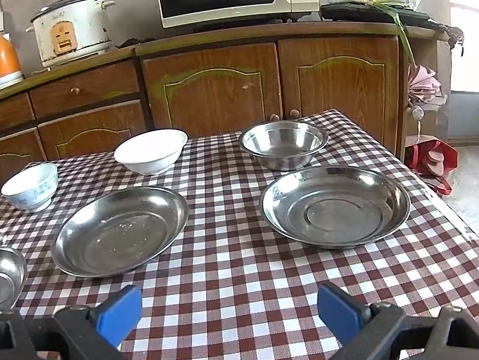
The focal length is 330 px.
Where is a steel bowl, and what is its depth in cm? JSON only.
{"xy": [282, 144], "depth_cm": 64.9}
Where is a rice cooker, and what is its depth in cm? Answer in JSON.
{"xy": [70, 28], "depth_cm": 84.7}
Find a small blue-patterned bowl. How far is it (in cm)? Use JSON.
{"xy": [31, 190], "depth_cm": 52.8}
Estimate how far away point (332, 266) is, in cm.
36.4
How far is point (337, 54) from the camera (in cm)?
80.3
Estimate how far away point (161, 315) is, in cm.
34.0
